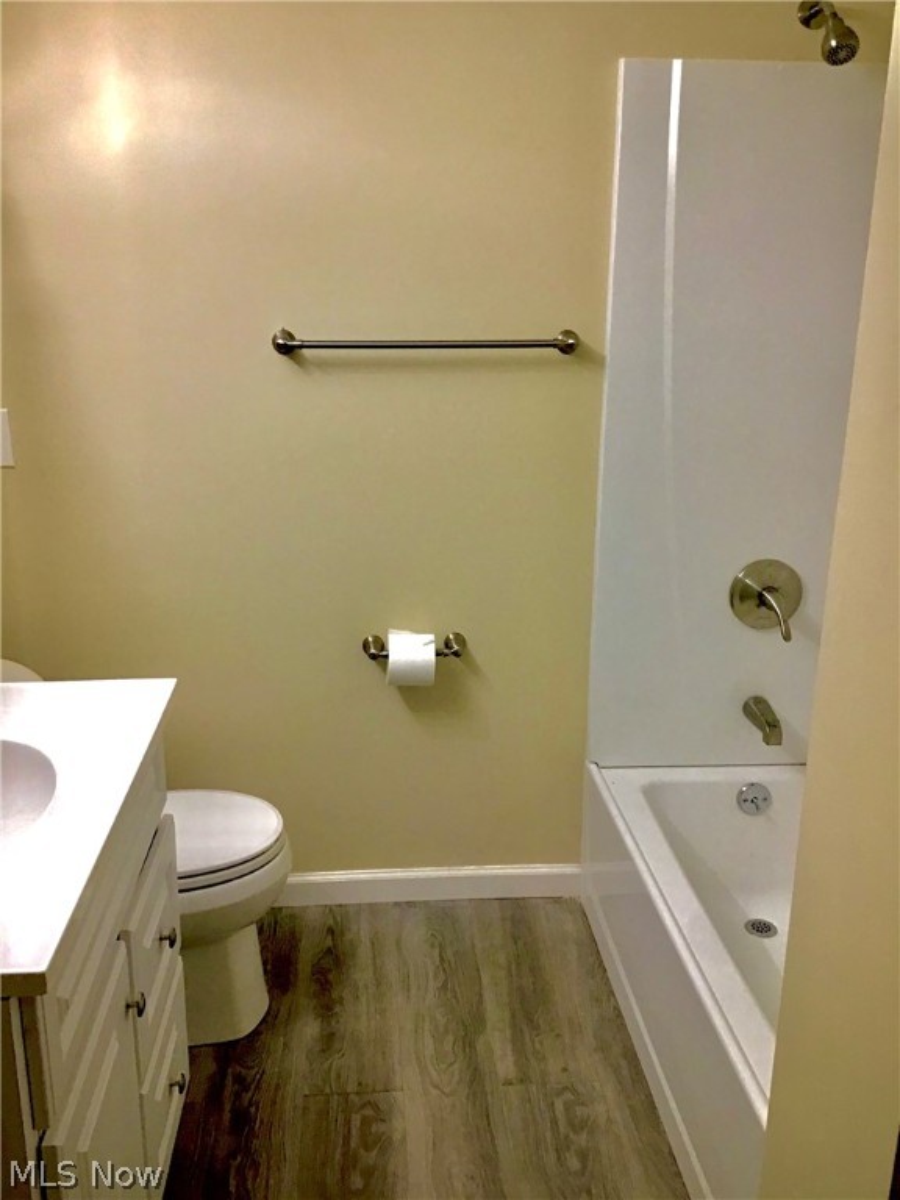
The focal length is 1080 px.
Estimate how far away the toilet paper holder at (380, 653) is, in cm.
244.9
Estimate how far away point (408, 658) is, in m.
2.377
